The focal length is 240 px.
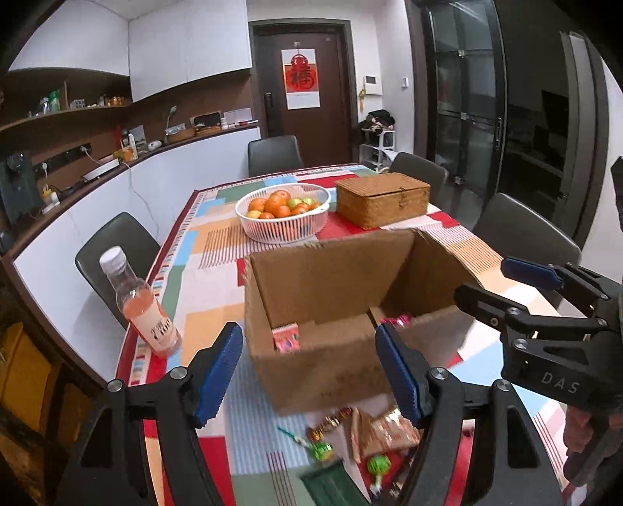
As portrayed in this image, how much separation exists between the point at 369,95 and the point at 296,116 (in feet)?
2.53

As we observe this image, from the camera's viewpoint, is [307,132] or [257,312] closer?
[257,312]

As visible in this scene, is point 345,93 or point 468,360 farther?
point 345,93

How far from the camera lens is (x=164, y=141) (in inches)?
65.62

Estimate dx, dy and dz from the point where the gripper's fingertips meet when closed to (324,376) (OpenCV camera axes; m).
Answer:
(0.014, 0.065, 0.068)

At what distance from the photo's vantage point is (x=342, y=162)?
8.100ft

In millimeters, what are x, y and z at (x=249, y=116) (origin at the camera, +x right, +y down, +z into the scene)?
(-526, -1303, 1773)

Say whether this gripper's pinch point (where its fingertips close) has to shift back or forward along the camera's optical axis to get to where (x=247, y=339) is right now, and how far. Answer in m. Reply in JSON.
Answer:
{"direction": "forward", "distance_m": 0.049}

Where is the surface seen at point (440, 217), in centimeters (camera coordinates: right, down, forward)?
(39.5, -14.2, 63.7)

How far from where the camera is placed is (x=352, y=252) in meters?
0.30

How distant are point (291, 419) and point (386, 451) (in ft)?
0.40

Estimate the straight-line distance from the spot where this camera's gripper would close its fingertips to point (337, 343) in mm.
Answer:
52

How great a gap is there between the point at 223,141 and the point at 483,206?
200.8cm

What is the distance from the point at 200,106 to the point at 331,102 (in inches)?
50.97

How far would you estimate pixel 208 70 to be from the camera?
4.098ft

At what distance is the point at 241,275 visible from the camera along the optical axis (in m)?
0.49

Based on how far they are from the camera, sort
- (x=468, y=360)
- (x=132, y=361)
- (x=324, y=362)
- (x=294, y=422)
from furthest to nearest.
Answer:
(x=132, y=361)
(x=468, y=360)
(x=294, y=422)
(x=324, y=362)

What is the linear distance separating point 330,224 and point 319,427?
0.51m

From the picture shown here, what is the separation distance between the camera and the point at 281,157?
1.59 m

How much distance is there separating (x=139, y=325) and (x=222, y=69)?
1.91 meters

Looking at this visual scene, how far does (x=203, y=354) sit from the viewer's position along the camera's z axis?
88 mm

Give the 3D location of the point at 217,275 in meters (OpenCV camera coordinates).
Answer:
(-0.201, 0.024, 0.498)

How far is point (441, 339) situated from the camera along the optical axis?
0.675ft

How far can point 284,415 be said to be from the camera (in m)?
0.26

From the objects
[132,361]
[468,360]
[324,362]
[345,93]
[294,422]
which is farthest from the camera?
[345,93]

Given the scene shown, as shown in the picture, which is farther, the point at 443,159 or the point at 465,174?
the point at 443,159

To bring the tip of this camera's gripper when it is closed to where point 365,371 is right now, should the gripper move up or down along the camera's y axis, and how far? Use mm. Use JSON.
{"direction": "down", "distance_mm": 66}
